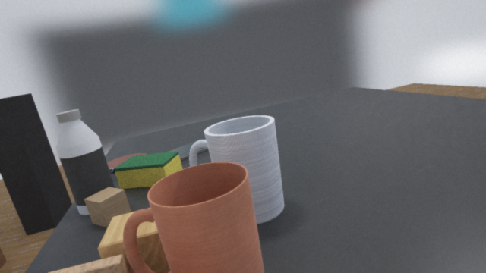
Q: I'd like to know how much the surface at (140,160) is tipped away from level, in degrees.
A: 0°.
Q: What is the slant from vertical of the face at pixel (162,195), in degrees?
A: 1°.
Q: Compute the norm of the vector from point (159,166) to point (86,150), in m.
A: 0.112 m.
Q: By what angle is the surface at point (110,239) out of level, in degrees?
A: 1°.
